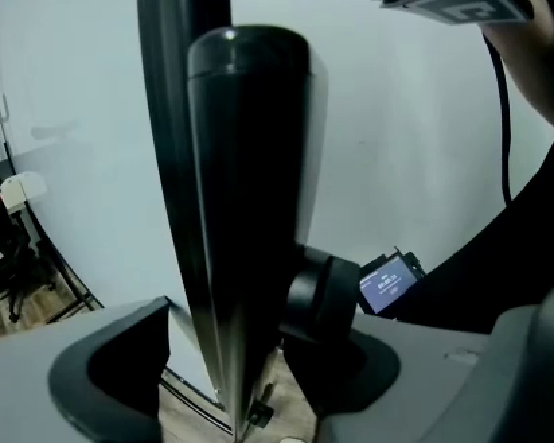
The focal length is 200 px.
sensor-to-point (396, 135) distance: 471 millimetres.
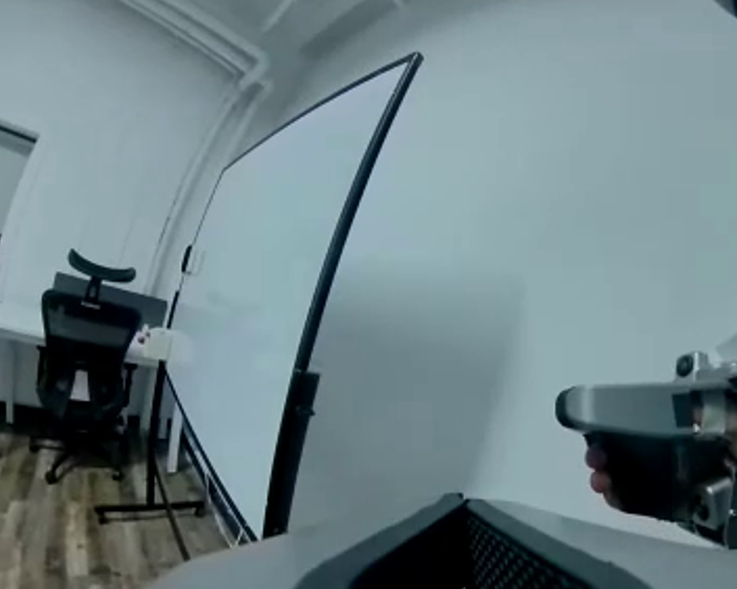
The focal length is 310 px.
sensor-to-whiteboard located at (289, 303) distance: 552 millimetres.
